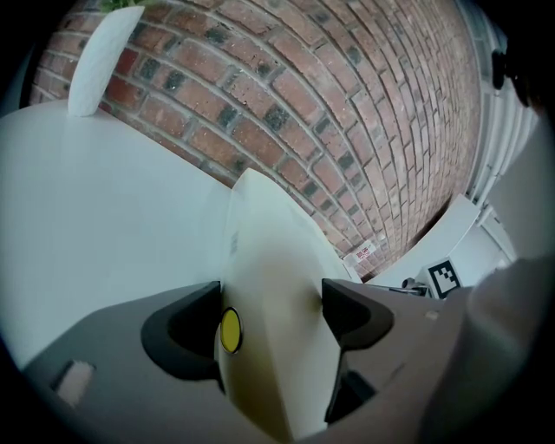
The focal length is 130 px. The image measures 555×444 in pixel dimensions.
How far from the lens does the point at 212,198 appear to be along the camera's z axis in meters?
0.212

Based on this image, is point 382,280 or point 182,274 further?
point 382,280

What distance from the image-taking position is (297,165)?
0.915 feet

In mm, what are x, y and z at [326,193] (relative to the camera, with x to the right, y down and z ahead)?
(141, -74, 347)

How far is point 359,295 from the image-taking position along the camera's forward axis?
0.066 meters

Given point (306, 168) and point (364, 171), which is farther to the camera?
point (364, 171)

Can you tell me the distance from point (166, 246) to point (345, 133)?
1.234ft

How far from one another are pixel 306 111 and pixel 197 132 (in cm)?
21.1

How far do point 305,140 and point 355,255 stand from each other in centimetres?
55.9

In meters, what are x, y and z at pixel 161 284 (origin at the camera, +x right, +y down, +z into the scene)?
(-0.096, 0.055, 0.083)

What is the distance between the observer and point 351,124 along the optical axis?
9.18 inches

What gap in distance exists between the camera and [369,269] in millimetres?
940

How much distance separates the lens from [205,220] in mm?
169

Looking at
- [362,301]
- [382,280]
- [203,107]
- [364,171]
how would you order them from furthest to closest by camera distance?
[382,280] > [364,171] > [203,107] > [362,301]

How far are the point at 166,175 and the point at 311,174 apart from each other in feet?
0.965

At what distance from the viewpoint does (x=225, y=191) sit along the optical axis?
25.3cm

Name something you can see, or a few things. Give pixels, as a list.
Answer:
- board [270,285]

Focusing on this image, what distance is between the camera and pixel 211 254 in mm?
143
